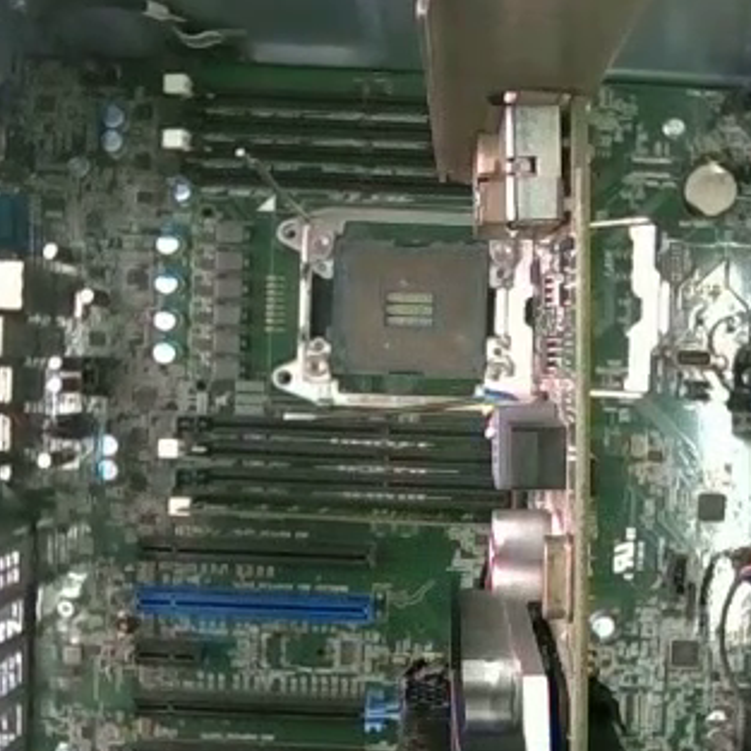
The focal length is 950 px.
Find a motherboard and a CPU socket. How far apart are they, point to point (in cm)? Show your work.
Motherboard: pixel (286, 353), depth ≈ 36.3 cm
CPU socket: pixel (409, 322), depth ≈ 36.2 cm
Offset in the image plane ≈ 4.9 cm
Depth offset = 36.3 − 36.2 = 0.1 cm
Total distance = √(offset in the image plane² + depth offset²) = √(4.9² + 0.1²) = 4.9 cm
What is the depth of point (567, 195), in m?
0.12
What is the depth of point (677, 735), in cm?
37.2
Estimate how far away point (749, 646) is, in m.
0.37
